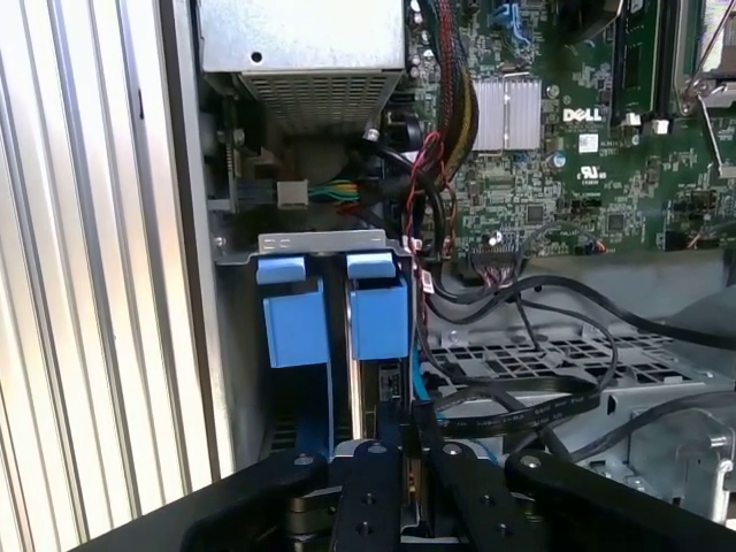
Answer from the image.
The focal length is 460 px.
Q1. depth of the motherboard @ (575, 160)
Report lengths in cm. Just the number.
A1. 29.9

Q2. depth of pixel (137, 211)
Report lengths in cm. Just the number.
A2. 30.4

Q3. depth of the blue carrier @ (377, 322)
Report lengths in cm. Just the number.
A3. 16.4

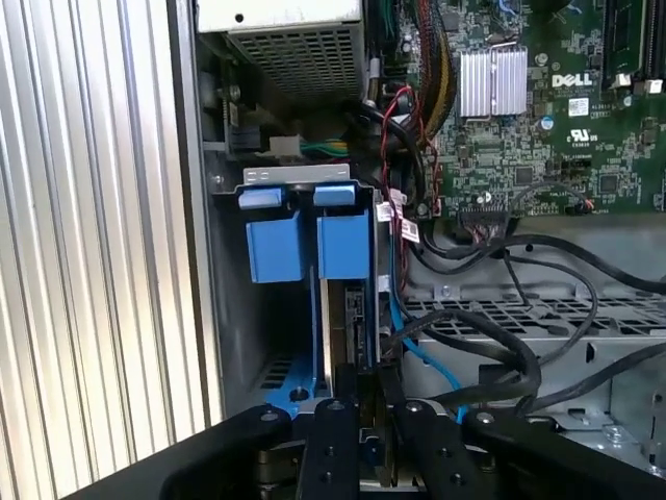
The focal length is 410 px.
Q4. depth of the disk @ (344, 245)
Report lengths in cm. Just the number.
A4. 17.0

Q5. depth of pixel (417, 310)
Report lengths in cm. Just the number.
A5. 29.1

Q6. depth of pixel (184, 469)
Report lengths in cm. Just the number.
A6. 7.9

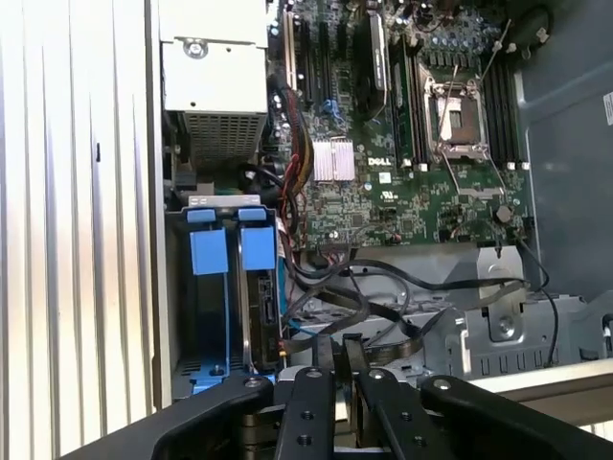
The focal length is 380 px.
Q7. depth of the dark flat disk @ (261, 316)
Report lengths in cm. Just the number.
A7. 23.9

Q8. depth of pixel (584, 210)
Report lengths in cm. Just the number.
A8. 39.8

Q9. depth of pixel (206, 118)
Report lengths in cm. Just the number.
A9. 23.8

